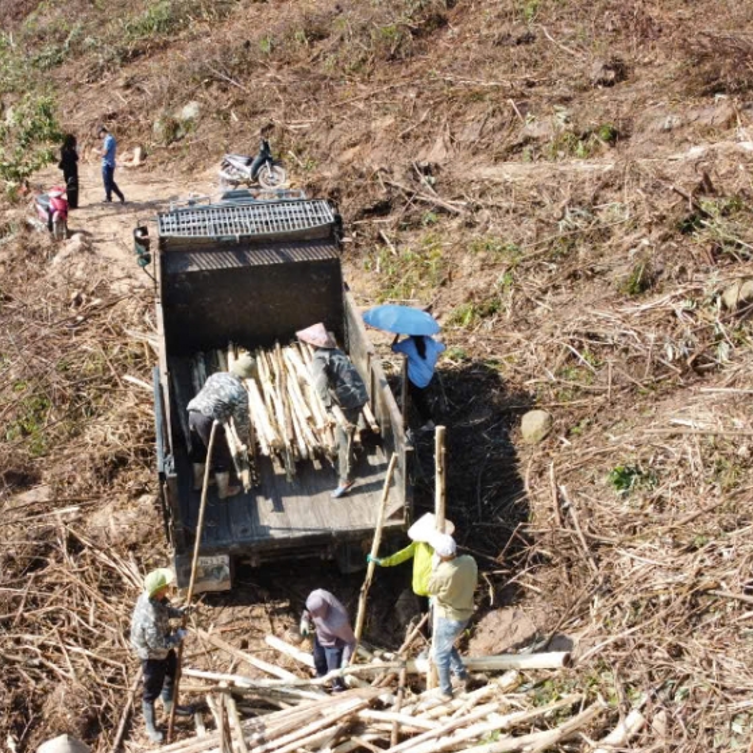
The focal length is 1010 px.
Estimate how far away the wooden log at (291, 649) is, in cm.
759.0
